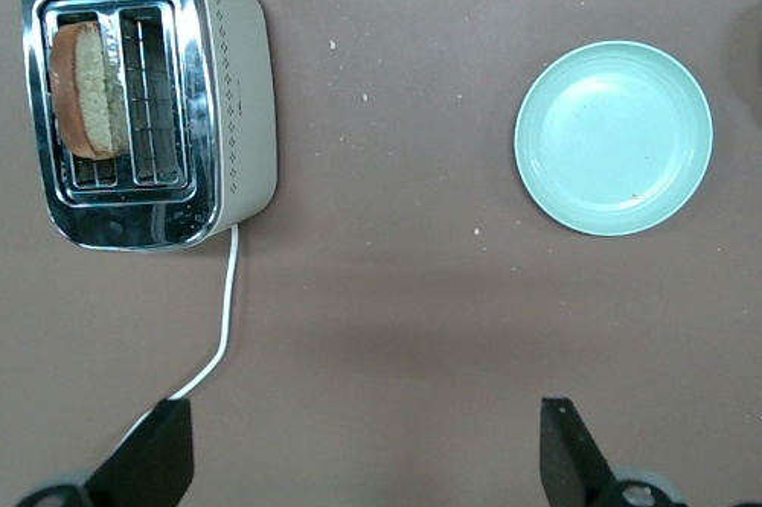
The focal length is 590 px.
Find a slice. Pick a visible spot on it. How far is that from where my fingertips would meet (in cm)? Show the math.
Where the fingertips would meet: pixel (369, 410), depth ≈ 16.4 cm
Slice: pixel (87, 90), depth ≈ 43.1 cm
Forward = object depth - fingertip depth = 43.1 - 16.4 = 26.7 cm
Right of the fingertips ≈ -22.4 cm
Down from the fingertips ≈ -13.4 cm
Straight-line distance = √(forward² + right² + down²) = √(26.7² + (-22.4)² + (-13.4)²) = 37.3 cm
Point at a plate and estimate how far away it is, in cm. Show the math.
Pixel: (616, 119)
Edges: (515, 138), (712, 138)
Size in pixels = 712 - 515 = 197 px
Physical size ≈ 19.6 cm
Distance from the camera = focal length · physical size / size in pixels = 590 · 19.6 / 197 = 58.7 cm
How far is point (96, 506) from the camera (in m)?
0.110
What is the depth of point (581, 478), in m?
0.114
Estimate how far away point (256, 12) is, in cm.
58.7
